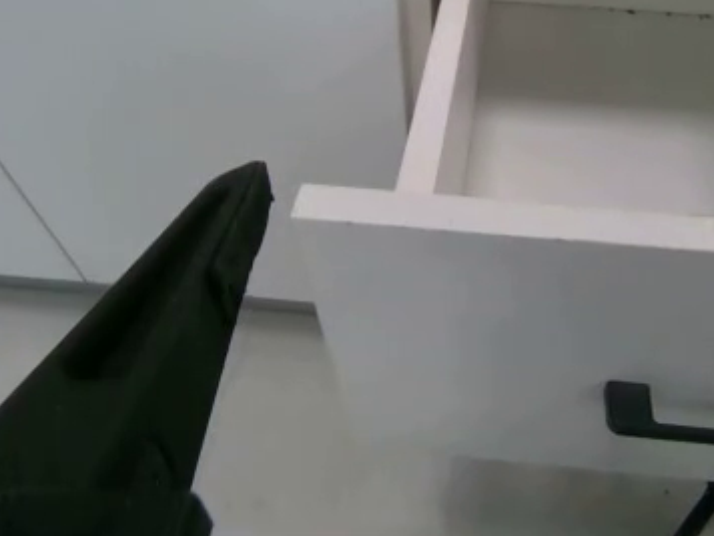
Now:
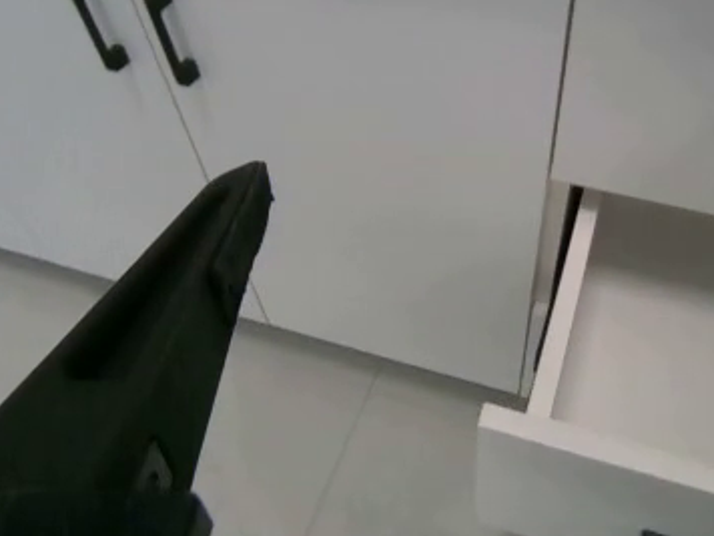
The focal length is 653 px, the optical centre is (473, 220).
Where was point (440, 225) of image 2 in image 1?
[262, 47]
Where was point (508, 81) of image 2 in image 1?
out of view
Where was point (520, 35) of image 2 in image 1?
out of view
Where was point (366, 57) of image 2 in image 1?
out of view
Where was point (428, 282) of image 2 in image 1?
[270, 153]
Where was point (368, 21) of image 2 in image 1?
out of view
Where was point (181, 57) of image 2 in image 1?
out of view
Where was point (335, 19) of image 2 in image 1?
out of view
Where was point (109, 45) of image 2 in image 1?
out of view
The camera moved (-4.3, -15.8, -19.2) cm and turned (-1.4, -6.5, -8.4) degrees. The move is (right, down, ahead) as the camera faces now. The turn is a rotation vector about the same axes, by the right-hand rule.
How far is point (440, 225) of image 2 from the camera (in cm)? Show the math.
Match in image 1: (262, 47)
Lens distortion: small
Corrected for the turn = (262, 47) rotated by (1.4, 6.5, 8.4) degrees = (368, 12)
Parallax in y = 12 - 225 = -213 px
Pixels from centre = 12 - 220 = -208 px
Depth = (focal length * move down - pixels from centre * move ahead) / parallax = (653 * (-15.8) - (-208) * (-19.2)) / (-213) = (-10317.4 - 3993.6) / (-213) = -14311 / (-213) = 67.2 cm
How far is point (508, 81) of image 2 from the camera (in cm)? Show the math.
Match in image 1: out of view, so can't triangulate
Depth by eye: about 51.7 cm
